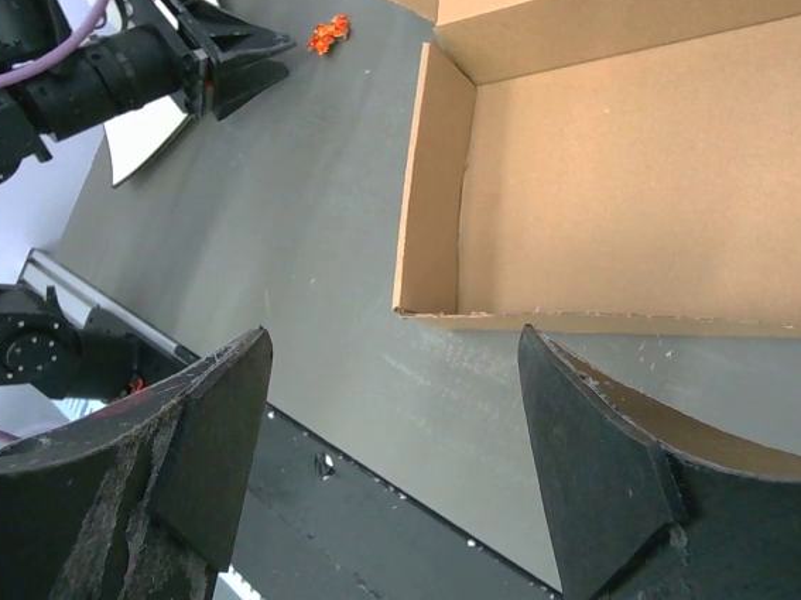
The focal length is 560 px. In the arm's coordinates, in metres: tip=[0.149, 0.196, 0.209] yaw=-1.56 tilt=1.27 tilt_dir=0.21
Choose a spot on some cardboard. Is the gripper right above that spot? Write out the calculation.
Cardboard: at (649, 170)
Where the gripper would land: (589, 403)
Gap right in the picture ≈ 0.049 m
Gap up in the picture ≈ 0.130 m
Picture right, in the arm's axes = (cos(yaw), sin(yaw)) = (cos(-1.56), sin(-1.56)) = (0.011, -1.000)
Picture up, in the arm's axes = (-sin(yaw), cos(yaw)) = (1.000, 0.011)
Move = gap right × picture right + gap up × picture up = 0.049 × (0.011, -1.000) + 0.130 × (1.000, 0.011) = (0.131, -0.048) m
Target = tip + move = (0.149, 0.196) + (0.131, -0.048) = (0.280, 0.148) m
Distance to move = √(0.131² + (-0.048)²) = 0.140 m
Lined up (within 0.02 m)? 0.140 ≥ 0.02, so no
